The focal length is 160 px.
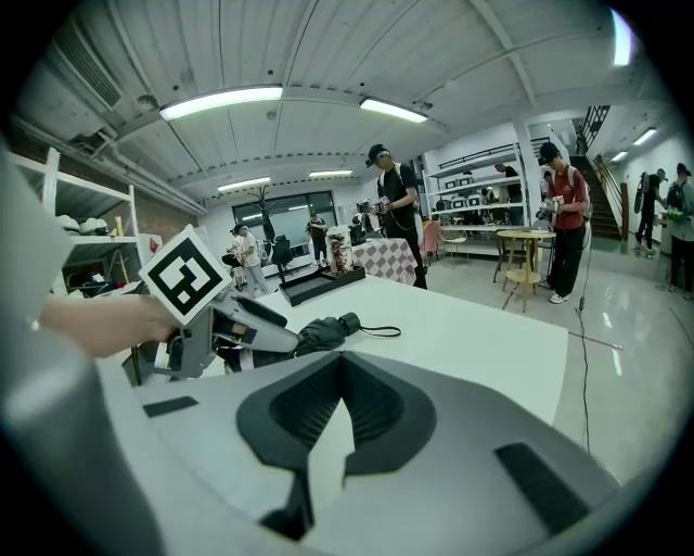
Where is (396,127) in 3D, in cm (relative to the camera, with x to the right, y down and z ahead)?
(101.1, -293.6, 255.9)

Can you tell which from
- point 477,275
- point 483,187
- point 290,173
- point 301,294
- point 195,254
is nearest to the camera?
point 195,254

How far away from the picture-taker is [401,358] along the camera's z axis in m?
0.227

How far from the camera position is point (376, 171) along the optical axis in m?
4.697

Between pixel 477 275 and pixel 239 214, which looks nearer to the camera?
pixel 477 275

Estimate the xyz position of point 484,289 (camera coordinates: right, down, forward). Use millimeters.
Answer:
(1716, 193, 1673)

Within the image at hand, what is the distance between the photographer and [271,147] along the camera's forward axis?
8.352ft

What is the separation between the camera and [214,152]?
2009 mm

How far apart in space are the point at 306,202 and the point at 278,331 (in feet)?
17.541

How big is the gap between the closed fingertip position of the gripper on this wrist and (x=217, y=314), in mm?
134

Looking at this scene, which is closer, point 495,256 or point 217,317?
point 217,317

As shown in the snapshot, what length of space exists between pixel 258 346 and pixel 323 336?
111mm

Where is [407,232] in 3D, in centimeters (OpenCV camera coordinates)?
(58.3, -39.0, 148.0)

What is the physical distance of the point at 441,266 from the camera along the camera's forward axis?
277.2 centimetres

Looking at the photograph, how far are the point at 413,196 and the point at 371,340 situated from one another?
146.8 cm

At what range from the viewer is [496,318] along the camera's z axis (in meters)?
0.237

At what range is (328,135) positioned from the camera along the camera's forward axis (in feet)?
8.535

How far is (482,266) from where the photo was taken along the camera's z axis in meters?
2.311

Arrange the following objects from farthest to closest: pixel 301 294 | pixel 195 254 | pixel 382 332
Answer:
pixel 301 294 → pixel 382 332 → pixel 195 254

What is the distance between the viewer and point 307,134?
2428mm

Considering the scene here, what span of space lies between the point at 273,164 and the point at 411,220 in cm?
323.7

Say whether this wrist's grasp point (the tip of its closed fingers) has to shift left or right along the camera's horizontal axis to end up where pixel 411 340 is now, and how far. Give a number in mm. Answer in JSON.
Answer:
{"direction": "right", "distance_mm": 120}

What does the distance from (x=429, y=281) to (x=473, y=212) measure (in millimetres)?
2354

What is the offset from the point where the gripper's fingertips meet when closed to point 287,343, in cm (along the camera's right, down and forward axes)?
(-6.6, 3.5, 8.4)

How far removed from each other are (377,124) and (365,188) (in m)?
2.750

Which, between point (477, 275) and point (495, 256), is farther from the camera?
point (495, 256)

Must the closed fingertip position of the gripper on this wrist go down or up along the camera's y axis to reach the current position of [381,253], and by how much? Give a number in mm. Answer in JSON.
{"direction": "up", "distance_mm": 225}
